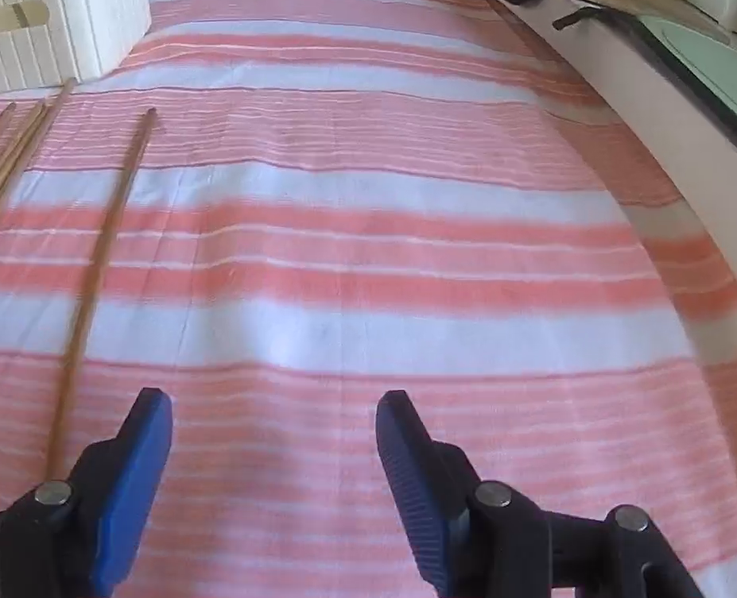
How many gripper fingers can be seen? Two fingers
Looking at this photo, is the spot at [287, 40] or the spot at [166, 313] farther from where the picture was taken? spot at [287, 40]
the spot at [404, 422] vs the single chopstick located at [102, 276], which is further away single chopstick located at [102, 276]
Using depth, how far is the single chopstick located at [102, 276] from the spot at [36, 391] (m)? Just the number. 0.054
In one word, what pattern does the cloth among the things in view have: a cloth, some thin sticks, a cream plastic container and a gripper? Striped
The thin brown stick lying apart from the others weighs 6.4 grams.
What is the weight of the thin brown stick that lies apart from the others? The stick weighs 6.4 grams.
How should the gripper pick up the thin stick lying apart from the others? Pinch it gently across its width
